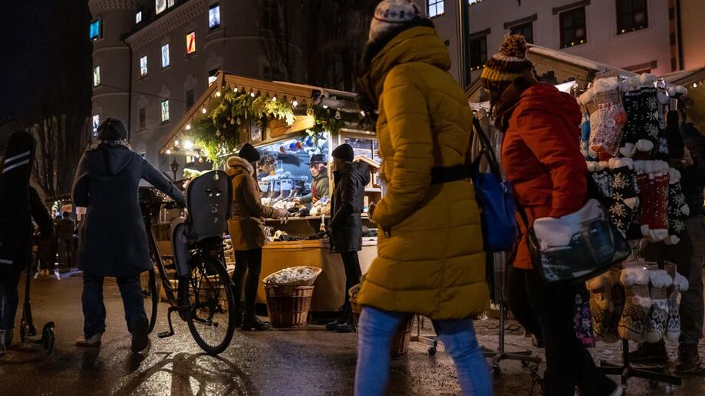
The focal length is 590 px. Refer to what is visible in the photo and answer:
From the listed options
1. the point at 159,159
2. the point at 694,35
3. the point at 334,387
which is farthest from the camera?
the point at 159,159

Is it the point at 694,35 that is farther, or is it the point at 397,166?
the point at 694,35

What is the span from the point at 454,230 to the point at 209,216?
3.69 m

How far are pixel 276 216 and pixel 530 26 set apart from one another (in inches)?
786

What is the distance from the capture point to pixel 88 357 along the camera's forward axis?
5537 mm

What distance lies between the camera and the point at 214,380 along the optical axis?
463cm

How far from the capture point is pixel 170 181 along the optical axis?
5948 millimetres

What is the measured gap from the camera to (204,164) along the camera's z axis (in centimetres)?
2954

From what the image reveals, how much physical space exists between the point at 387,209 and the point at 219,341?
3.62 meters

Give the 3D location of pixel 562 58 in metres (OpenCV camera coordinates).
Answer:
(2.86, -1.91, 8.04)

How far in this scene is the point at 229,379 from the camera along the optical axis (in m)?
4.67

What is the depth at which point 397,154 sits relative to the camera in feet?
8.30

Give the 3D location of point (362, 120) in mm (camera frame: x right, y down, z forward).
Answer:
(164, -1271, 9684)

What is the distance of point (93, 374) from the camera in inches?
192

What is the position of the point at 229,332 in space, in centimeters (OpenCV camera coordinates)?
(-114, 125, 547)

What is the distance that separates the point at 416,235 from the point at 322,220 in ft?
20.8

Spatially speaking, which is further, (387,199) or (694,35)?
(694,35)

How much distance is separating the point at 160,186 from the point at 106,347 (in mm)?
1751

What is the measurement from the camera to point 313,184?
1006cm

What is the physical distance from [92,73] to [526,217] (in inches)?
1782

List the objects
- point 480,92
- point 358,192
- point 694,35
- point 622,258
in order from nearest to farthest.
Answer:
point 622,258, point 358,192, point 480,92, point 694,35

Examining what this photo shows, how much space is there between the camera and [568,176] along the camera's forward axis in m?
2.89

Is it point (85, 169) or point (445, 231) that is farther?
point (85, 169)
